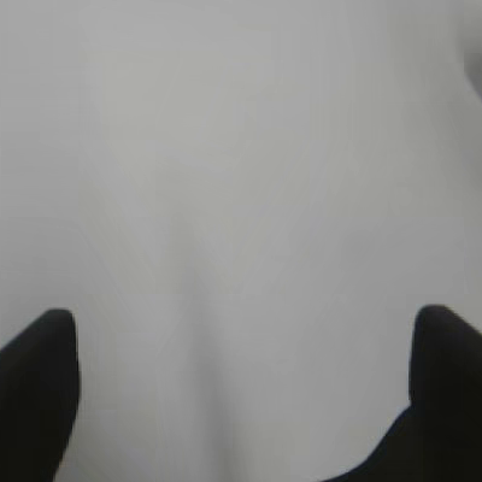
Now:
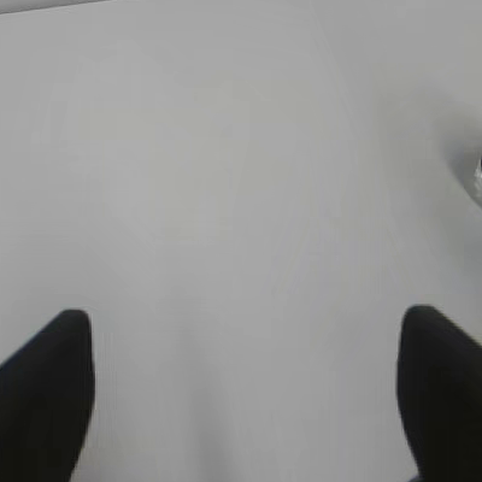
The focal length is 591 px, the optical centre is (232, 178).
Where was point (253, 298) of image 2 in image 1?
[248, 216]
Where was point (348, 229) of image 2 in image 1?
[351, 141]
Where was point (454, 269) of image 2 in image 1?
[463, 186]
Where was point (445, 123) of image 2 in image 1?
[461, 19]
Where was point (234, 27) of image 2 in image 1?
out of view
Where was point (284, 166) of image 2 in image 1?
[283, 68]
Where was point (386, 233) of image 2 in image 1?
[391, 145]
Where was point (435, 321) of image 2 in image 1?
on the gripper
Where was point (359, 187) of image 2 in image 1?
[364, 93]
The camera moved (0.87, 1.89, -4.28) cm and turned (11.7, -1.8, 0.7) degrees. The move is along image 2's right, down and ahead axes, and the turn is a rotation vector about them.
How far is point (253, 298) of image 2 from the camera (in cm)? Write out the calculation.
In image 1: (248, 216)
Lens distortion: small
With the camera's turn undone = (248, 216) rotated by (-11.7, 1.8, -0.7) degrees = (269, 340)
Parallax in y = 340 − 298 = 42 px
Pixels from centre = 340 − 178 = 162 px
Depth = (focal length × move down − pixels from centre × move ahead) ÷ parallax = (591 × 1.89 − 162 × (-4.28)) ÷ 42 = (1116.99 − (-693.36)) ÷ 42 = 1810.35 ÷ 42 = 43.1 cm
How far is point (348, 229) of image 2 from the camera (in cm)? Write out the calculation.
In image 1: (351, 141)
Lens distortion: small
With the camera's turn undone = (351, 141) rotated by (-11.7, 1.8, -0.7) degrees = (372, 261)
Parallax in y = 261 − 229 = 32 px
Pixels from centre = 261 − 178 = 83 px
Depth = (focal length × move down − pixels from centre × move ahead) ÷ parallax = (591 × 1.89 − 83 × (-4.28)) ÷ 32 = (1116.99 − (-355.24)) ÷ 32 = 1472.23 ÷ 32 = 46.0 cm
